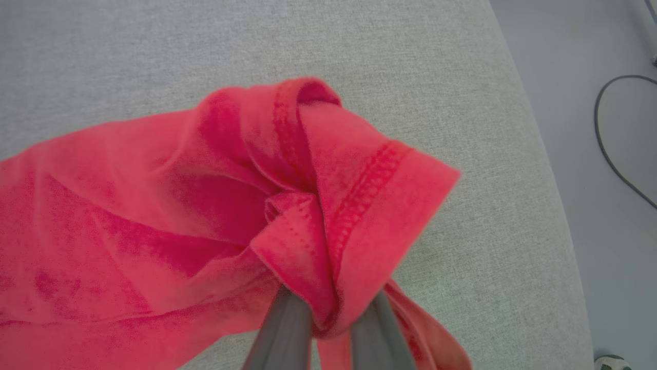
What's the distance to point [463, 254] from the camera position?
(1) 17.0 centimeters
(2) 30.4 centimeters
1
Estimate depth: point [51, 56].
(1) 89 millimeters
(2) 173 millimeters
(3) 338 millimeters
2
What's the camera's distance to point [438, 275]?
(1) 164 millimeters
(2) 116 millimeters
1
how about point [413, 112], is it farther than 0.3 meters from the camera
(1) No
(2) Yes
1
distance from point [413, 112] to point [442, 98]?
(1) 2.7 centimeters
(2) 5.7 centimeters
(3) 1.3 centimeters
1
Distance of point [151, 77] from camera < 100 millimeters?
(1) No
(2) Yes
1
